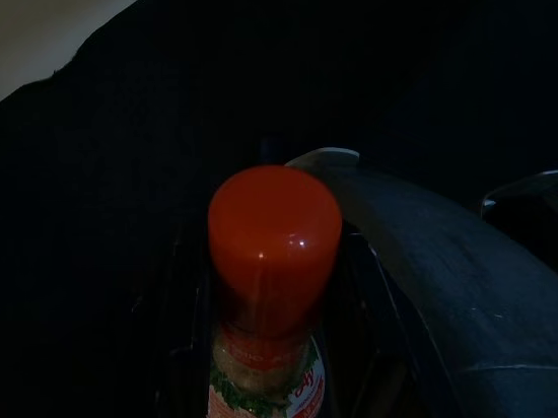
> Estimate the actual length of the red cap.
Approximately 3.6 cm
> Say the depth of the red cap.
Approximately 7.4 cm
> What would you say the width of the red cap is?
Approximately 2.4 cm
